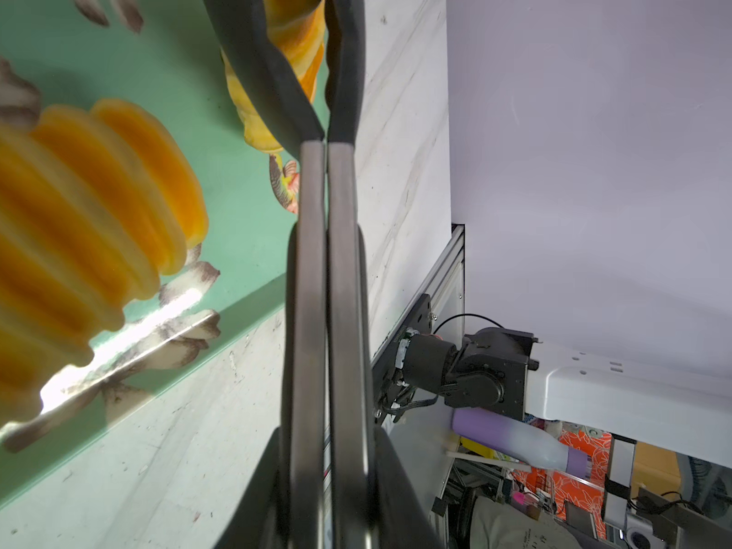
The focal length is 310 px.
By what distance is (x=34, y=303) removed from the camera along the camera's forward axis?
72 millimetres

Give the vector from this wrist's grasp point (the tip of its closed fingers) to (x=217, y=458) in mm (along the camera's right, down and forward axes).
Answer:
(-82, 58, 91)

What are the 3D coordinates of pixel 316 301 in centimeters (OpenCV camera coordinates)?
(-1.2, 0.6, 7.3)

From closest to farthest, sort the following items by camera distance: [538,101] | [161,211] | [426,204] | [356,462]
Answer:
[356,462] < [161,211] < [426,204] < [538,101]

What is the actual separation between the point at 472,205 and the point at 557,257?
0.169 metres

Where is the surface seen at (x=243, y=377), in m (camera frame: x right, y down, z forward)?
(-0.081, 0.063, 0.195)

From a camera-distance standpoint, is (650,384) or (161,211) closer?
(161,211)

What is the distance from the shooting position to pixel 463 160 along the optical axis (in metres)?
0.583

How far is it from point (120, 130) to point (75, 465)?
0.133 meters

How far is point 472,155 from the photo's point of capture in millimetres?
573

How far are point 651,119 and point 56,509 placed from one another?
0.670 metres

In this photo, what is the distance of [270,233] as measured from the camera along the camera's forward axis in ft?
0.642

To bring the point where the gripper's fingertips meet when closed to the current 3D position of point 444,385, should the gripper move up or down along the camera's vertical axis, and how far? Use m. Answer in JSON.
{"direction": "down", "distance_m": 0.066}

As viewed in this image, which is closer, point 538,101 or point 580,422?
point 580,422

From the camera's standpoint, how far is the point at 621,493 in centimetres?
64.9

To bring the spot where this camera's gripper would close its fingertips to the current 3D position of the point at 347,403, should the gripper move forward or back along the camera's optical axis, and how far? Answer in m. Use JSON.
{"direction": "back", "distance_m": 0.025}

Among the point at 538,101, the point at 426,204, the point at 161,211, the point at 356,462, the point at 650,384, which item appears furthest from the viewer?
the point at 538,101

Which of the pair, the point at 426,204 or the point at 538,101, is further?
the point at 538,101

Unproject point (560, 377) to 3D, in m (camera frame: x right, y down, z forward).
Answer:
(0.177, 0.089, 0.310)

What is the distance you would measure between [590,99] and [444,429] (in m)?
0.607

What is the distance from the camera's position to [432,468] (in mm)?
654

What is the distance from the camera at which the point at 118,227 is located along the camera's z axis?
85 mm

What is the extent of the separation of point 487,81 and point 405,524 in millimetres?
587

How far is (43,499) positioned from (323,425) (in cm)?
14.1

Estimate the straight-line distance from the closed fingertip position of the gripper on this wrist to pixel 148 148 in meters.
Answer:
0.109

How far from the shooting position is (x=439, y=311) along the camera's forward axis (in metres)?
0.556

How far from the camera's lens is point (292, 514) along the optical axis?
6.2 centimetres
